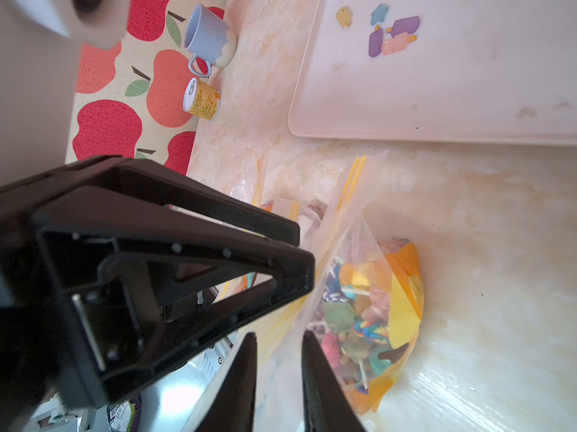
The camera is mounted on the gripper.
**I'm trying to tell which is farther from the camera, the candies seen at (359, 318) or the spot at pixel (444, 163).
1) the spot at pixel (444, 163)
2) the candies seen at (359, 318)**
1

**I'm trying to tell which is farther from the camera, the spot at pixel (502, 369) or the spot at pixel (134, 71).
1) the spot at pixel (502, 369)
2) the spot at pixel (134, 71)**
2

**I'm trying to tell which is farther from the camera, the spot at pixel (428, 43) or the spot at pixel (446, 359).
1) the spot at pixel (446, 359)
2) the spot at pixel (428, 43)**
2

**I'm trying to tell which is farther from the camera, the spot at pixel (395, 386) or the spot at pixel (537, 195).
1) the spot at pixel (395, 386)
2) the spot at pixel (537, 195)**
1

**how far the spot at pixel (395, 386) from the candies seen at (359, 318)
1) 0.041 metres
2) 0.020 metres
3) 0.086 metres**
3

